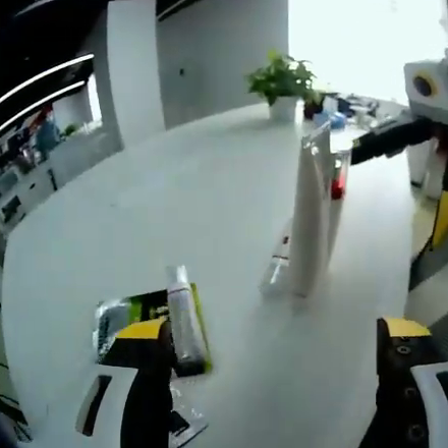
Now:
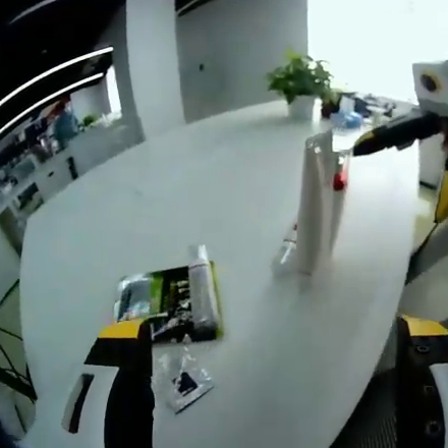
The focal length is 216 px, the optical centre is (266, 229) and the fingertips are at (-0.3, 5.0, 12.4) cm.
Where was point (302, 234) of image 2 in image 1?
[297, 250]
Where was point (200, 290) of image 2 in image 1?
[180, 318]
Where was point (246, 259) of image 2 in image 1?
[231, 279]
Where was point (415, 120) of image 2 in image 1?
[406, 126]
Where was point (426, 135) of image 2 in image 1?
[417, 142]
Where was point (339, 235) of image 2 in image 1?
[335, 248]
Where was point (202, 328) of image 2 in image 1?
[186, 363]
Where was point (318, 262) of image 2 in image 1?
[315, 282]
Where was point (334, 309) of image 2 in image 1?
[333, 332]
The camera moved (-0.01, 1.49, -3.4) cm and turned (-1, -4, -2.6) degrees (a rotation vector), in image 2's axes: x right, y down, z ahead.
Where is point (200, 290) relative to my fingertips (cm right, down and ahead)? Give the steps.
Same point in image 1: (180, 318)
Lens distortion: too large to triangulate
Depth ≈ 23.2 cm
Right of the camera ≈ -7.6 cm
Down from the camera ≈ 7.0 cm
Offset = (right, down, depth) - fingertips = (-7.6, 7.0, 23.2) - (-0.3, 5.0, 12.4) = (-7.3, 2.0, 10.8) cm
Between the fingers? no
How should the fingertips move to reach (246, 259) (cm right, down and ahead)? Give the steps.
Same point in image 1: (231, 279)
Lens distortion: too large to triangulate
Depth ≈ 30.6 cm
Right of the camera = (x - centre x) * depth / focal length = (246 - 266) * 30.6 / 216 = -2.8 cm
Down from the camera = (y - centre y) * depth / focal length = (259 - 229) * 30.6 / 216 = 4.2 cm
Offset = (right, down, depth) - fingertips = (-2.8, 4.2, 30.6) - (-0.3, 5.0, 12.4) = (-2.5, -0.8, 18.2) cm
Between the fingers? no
